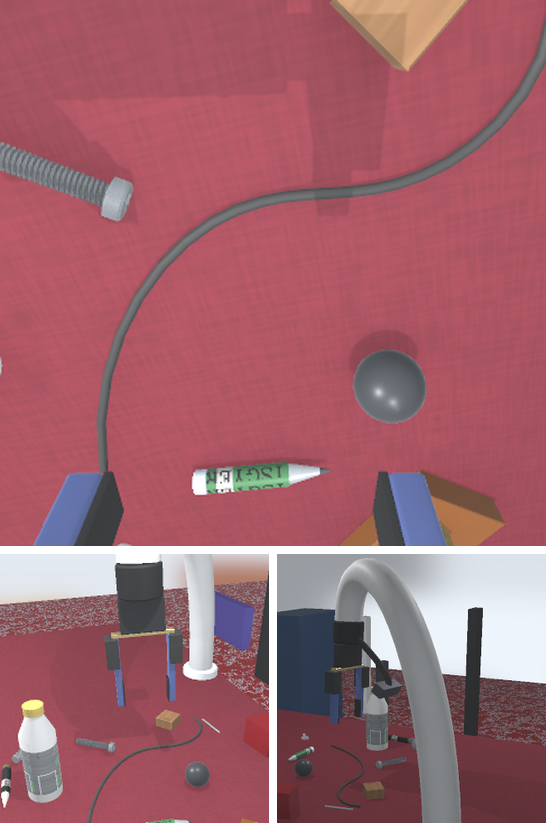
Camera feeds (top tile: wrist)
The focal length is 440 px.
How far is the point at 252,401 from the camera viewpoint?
273 mm

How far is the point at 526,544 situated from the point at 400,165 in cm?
35.2

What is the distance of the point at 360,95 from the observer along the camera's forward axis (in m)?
0.189

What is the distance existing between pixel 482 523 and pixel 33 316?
327 millimetres

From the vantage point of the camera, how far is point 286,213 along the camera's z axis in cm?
21.4

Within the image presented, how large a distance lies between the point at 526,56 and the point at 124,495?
0.353 m

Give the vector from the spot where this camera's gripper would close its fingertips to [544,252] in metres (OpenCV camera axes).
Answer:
(0.151, -0.070, 0.110)

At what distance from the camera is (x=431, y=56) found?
182mm

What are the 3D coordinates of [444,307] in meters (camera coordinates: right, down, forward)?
(0.096, 0.020, 0.243)

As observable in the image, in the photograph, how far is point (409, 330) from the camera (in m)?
0.250

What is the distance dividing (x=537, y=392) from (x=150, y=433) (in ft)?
0.825

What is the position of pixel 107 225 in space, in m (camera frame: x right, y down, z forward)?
(-0.081, -0.023, 0.214)

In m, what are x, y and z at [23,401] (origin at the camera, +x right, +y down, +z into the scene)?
(-0.151, 0.078, 0.267)

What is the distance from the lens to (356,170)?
204 millimetres

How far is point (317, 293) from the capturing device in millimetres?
236

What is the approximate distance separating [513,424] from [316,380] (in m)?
0.143

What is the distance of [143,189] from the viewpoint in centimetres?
20.6

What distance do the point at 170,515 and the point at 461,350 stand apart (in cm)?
24.0

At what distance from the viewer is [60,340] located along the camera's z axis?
0.808 ft
